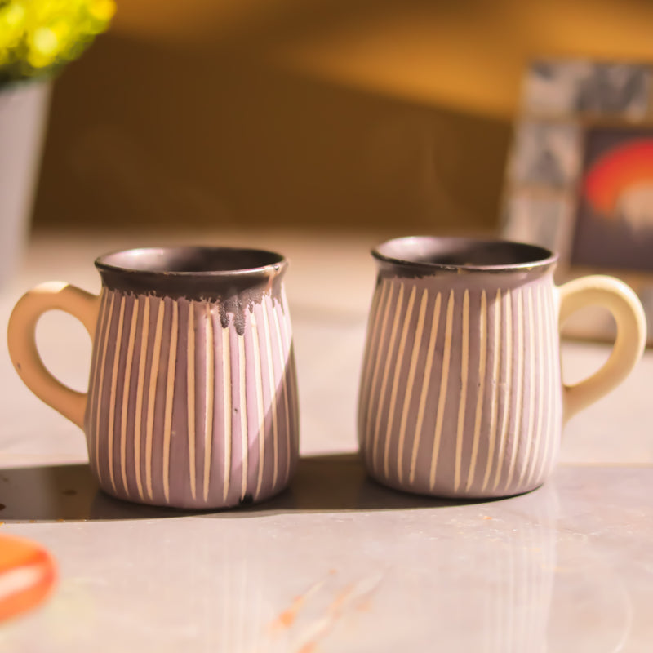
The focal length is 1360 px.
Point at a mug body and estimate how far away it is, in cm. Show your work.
Location: (461, 369)
Opposite edges: (456, 496), (466, 239)
Apparent size = √((466 − 456)² + (496 − 239)²) = 257 px
Physical size ≈ 9.8 cm
Depth = focal length × physical size / apparent size = 1360 × 9.8 / 257 = 51.9 cm
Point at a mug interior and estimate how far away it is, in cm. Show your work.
Location: (188, 259)
Opposite edges: (95, 261), (283, 259)
Apparent size = √((283 − 95)² + (261 − 259)²) = 188 px
Physical size ≈ 7.6 cm
Depth = focal length × physical size / apparent size = 1360 × 7.6 / 188 = 55.0 cm
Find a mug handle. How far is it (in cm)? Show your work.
Location: (623, 341)
Opposite edges: (593, 402), (610, 277)
Apparent size = √((610 − 593)² + (402 − 277)²) = 126 px
Physical size ≈ 5.0 cm
Depth = focal length × physical size / apparent size = 1360 × 5.0 / 126 = 54.0 cm
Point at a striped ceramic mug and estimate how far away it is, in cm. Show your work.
Location: (177, 375)
Opposite edges: (96, 262), (280, 490)
Apparent size = √((280 − 96)² + (490 − 262)²) = 293 px
Physical size ≈ 10.8 cm
Depth = focal length × physical size / apparent size = 1360 × 10.8 / 293 = 50.1 cm
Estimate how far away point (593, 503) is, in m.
0.547
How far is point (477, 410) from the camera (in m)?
0.510
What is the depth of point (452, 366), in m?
0.510
